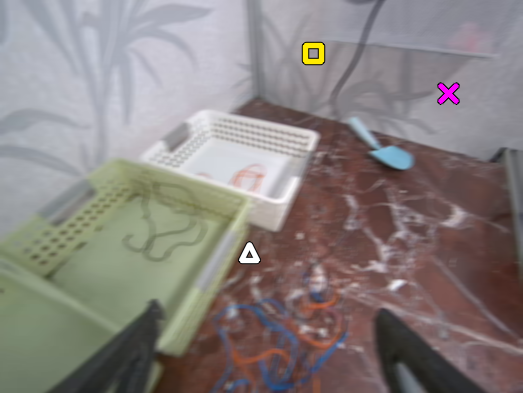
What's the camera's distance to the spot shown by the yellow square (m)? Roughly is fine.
roughly 0.66 meters
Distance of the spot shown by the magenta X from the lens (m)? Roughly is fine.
roughly 0.53 meters
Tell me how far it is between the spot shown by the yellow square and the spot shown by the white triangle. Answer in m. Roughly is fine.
roughly 0.60 meters
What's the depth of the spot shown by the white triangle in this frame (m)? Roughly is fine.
roughly 0.37 meters
